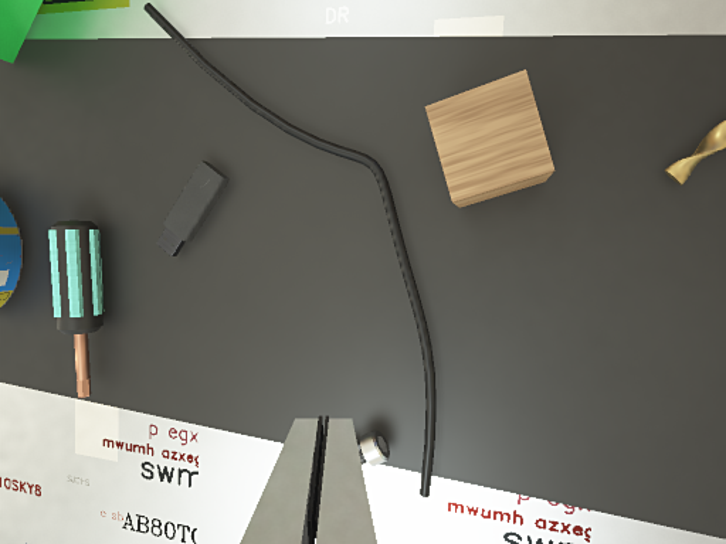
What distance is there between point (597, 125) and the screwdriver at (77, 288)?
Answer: 0.271 m or so.
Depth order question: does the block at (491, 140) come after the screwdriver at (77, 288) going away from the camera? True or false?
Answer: false
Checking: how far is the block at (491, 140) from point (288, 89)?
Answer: They're about 0.114 m apart.
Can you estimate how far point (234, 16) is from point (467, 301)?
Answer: Around 0.188 m.
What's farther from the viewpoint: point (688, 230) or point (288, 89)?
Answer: That's point (288, 89).
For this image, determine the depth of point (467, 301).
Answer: About 0.236 m from the camera.
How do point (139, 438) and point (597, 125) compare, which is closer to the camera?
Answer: Point (597, 125) is nearer.
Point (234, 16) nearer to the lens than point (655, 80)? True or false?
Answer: false
